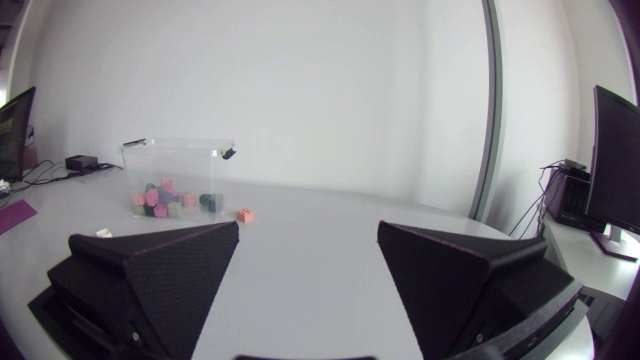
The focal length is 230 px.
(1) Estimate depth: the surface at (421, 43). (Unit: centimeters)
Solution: 69.4
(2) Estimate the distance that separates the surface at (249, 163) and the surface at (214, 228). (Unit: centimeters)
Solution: 74.8
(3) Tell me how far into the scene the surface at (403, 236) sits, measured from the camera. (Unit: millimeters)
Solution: 89
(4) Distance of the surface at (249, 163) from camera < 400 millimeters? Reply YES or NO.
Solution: NO
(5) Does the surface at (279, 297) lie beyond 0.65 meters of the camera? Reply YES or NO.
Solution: NO
